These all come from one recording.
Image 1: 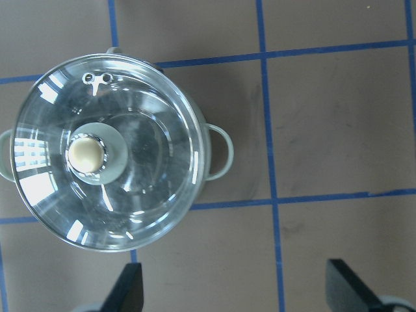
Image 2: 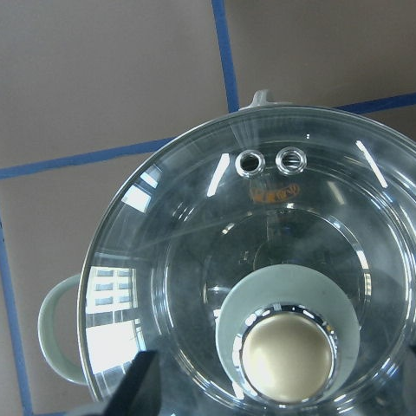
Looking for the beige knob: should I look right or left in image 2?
Right.

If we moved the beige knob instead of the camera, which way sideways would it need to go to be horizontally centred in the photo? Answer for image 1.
Right.

